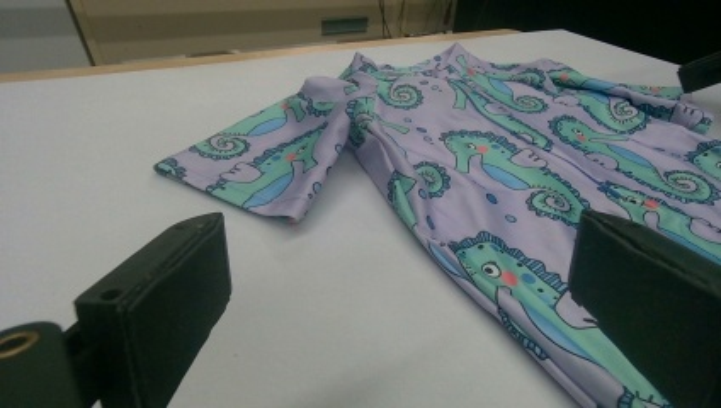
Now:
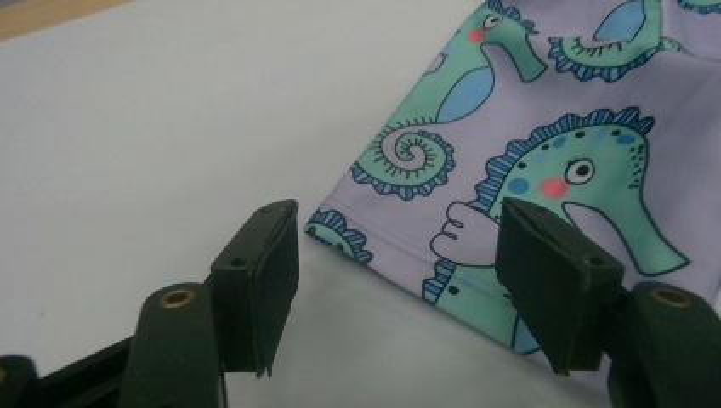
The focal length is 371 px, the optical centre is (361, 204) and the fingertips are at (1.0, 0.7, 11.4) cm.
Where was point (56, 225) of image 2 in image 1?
out of view
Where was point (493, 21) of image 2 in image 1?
[292, 98]
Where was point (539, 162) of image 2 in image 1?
[290, 148]
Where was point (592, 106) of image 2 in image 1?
[316, 127]
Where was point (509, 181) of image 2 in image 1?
[272, 156]
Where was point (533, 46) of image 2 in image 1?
[301, 105]
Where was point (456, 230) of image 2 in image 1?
[236, 171]
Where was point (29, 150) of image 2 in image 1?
out of view
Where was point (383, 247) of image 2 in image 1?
[193, 174]
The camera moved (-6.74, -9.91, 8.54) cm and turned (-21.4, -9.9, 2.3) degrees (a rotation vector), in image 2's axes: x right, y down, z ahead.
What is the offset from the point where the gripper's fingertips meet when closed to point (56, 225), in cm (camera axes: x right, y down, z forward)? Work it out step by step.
In image 1: out of view, so can't triangulate
Depth by eye ≈ 14.1 cm
Right of the camera = (x − centre x) × depth ÷ focal length = (56 − 361) × 14.1 ÷ 371 = -11.6 cm
Down from the camera = (y − centre y) × depth ÷ focal length = (225 − 204) × 14.1 ÷ 371 = 0.8 cm
From the fingertips = (right, down, depth) − fingertips = (-11.6, 0.8, 14.1) − (1.0, 0.7, 11.4) = (-12.6, 0.1, 2.7) cm
Between the fingers? no
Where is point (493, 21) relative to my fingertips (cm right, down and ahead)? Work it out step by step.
In image 1: (292, 98)
Lens distortion: small
With the camera's turn undone = (292, 98) rotated by (21.4, 9.9, -2.3) degrees = (342, -73)
Parallax in x = 342 − 493 = -151 px
Pixels from centre = 342 − 361 = -19 px
Depth = (focal length × move right − pixels from centre × move ahead) ÷ parallax = (371 × (-6.74) − (-19) × 8.54) ÷ (-151) = (-2500.54 − (-162.26)) ÷ (-151) = -2338.28 ÷ (-151) = 15.5 cm
Right of the camera = (x − centre x) × depth ÷ focal length = (493 − 361) × 15.5 ÷ 371 = 5.5 cm
Down from the camera = (y − centre y) × depth ÷ focal length = (21 − 204) × 15.5 ÷ 371 = -7.6 cm
From the fingertips = (right, down, depth) − fingertips = (5.5, -7.6, 15.5) − (1.0, 0.7, 11.4) = (4.5, -8.3, 4.1) cm
Between the fingers? no
